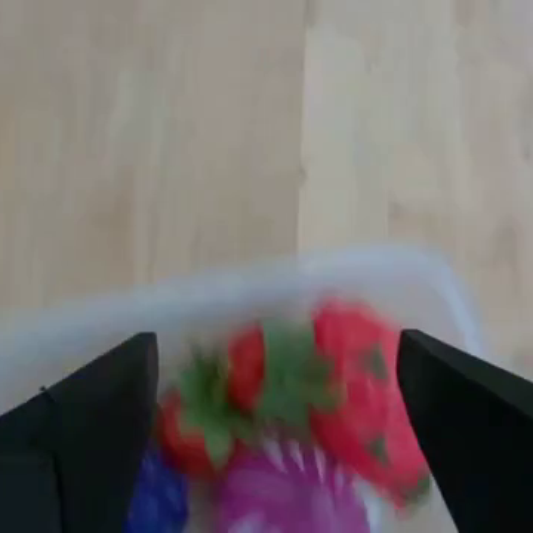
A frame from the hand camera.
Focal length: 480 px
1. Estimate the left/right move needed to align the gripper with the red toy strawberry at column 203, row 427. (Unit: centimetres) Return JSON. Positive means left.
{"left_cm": 1.9}
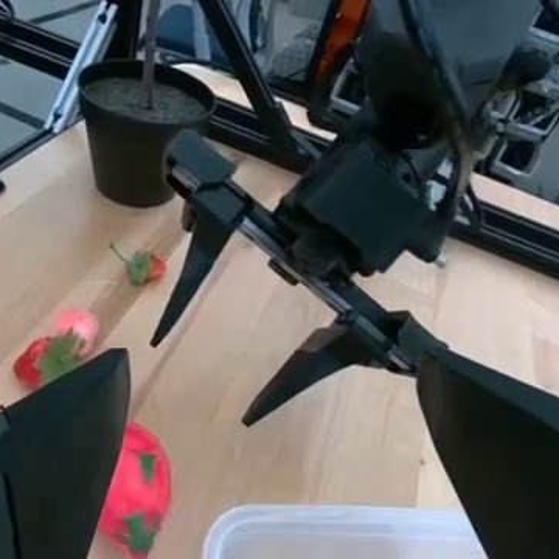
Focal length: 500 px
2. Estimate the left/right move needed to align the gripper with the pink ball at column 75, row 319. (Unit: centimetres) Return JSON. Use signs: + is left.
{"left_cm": 10.8}
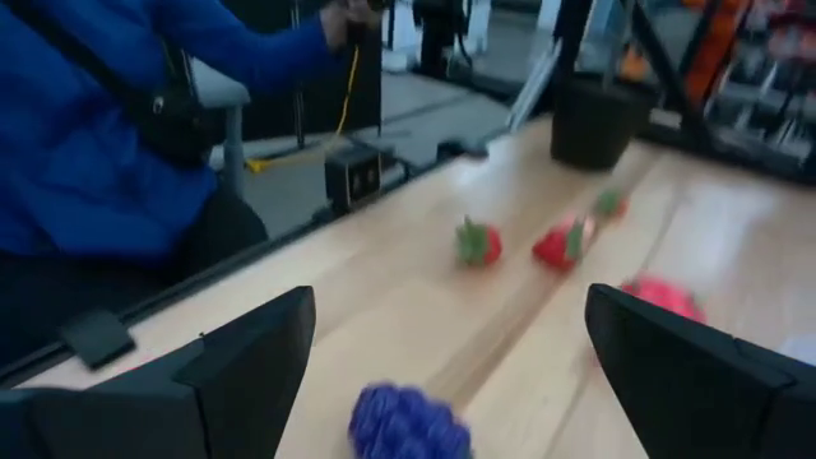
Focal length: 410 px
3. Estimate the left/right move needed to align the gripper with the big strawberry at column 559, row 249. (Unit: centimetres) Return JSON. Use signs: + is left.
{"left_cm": -10.5}
